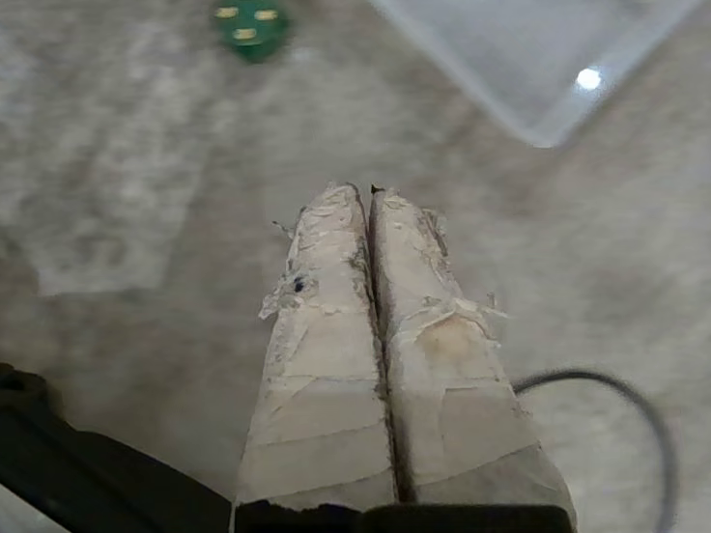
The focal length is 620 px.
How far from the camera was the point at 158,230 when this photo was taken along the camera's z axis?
54.1 centimetres

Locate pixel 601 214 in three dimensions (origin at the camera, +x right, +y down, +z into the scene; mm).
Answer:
(209, -44, 547)

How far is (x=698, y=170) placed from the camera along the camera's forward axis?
21.41 inches

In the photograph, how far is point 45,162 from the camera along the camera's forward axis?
53.2 centimetres

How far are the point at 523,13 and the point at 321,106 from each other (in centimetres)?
18.5

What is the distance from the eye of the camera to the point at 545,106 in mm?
533

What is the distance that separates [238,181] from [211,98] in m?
0.074

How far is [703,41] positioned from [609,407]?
1.059 ft

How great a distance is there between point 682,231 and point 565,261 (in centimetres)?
10.2

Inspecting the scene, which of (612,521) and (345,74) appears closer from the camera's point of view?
(345,74)

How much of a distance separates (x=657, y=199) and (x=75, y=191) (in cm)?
50.5

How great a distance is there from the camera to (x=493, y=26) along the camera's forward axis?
52.4cm

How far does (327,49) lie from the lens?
1.720 feet

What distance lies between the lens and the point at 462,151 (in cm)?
53.7

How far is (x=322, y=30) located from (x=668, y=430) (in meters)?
0.464

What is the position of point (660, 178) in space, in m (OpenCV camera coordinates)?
(0.258, -0.075, 0.544)

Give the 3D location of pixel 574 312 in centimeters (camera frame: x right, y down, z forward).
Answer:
(18.9, 4.0, 55.8)

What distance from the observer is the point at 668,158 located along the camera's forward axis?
542mm

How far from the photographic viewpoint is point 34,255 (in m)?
0.543

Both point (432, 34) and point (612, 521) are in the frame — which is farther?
point (612, 521)
